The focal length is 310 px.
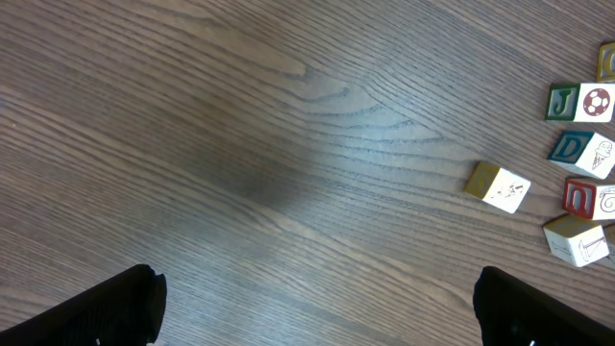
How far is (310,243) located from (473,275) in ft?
0.529

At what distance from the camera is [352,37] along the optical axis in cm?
25.3

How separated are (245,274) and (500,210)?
24.3 centimetres

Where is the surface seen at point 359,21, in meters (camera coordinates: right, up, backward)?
(0.041, 0.123, -0.251)

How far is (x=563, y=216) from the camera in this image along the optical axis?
11.41 inches

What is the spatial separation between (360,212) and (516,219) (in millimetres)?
149

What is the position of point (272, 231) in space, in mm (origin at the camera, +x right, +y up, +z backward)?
(-33, -51, -279)

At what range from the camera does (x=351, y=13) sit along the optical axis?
0.818 feet

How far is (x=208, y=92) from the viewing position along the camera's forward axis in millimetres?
254

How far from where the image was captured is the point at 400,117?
0.876 feet

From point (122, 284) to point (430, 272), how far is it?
27.7 centimetres

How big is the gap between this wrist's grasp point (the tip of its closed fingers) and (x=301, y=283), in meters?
0.206

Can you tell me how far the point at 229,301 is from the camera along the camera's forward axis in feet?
0.948

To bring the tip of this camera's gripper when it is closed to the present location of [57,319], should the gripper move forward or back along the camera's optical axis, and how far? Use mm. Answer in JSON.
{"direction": "back", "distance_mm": 31}

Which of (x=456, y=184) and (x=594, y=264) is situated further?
(x=594, y=264)

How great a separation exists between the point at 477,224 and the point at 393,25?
0.633 ft

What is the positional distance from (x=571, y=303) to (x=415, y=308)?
16.1 cm

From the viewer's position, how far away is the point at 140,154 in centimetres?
25.9

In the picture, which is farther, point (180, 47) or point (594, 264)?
point (594, 264)

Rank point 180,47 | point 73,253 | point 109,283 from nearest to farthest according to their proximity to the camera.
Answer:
point 109,283
point 180,47
point 73,253

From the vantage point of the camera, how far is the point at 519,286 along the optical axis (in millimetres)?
77

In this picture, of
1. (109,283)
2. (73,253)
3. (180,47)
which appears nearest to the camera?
(109,283)

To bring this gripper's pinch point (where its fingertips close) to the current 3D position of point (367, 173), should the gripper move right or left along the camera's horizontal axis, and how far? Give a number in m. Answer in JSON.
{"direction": "right", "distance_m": 0.052}

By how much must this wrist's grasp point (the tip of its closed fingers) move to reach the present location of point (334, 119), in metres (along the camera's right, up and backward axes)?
(0.023, 0.080, -0.169)

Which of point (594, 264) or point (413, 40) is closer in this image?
point (413, 40)

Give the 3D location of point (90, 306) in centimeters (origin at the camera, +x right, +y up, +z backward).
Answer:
(-5.0, -3.1, -7.1)

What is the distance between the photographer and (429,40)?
257 millimetres
